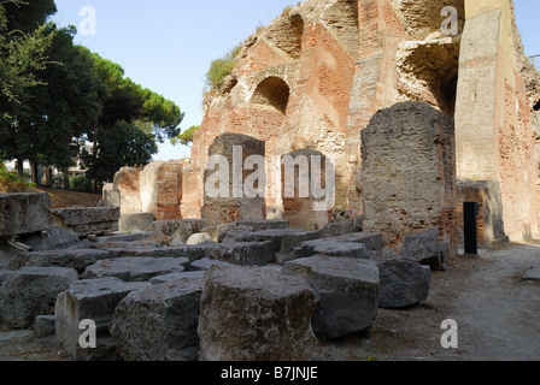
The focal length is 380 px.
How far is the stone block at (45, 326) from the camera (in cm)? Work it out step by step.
Edges: (44, 315), (44, 337)
True span ≈ 16.1 cm
Apparent span = 337 − 315 = 22 px
Distance from the camera = focal length × true span / apparent span = 380 × 16.1 / 22 = 278.1 cm
